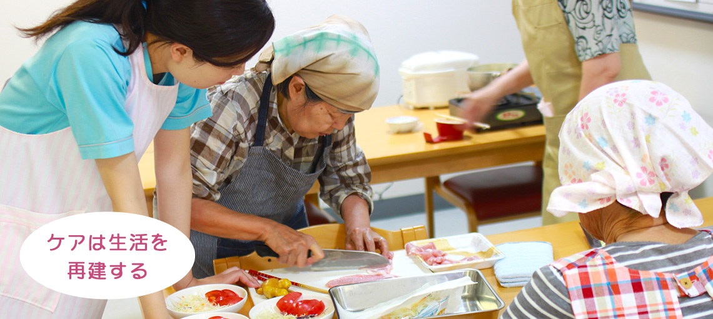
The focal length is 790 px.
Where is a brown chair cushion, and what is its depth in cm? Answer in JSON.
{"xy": [500, 191], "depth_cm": 278.3}
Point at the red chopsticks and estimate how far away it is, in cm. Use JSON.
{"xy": [296, 284], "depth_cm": 169.8}
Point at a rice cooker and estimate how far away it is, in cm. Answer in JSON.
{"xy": [436, 77], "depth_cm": 303.1}
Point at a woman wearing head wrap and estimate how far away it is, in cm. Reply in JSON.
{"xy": [285, 148], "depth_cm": 194.1}
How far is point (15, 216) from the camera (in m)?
1.42
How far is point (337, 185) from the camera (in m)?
2.08
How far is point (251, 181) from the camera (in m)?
1.94
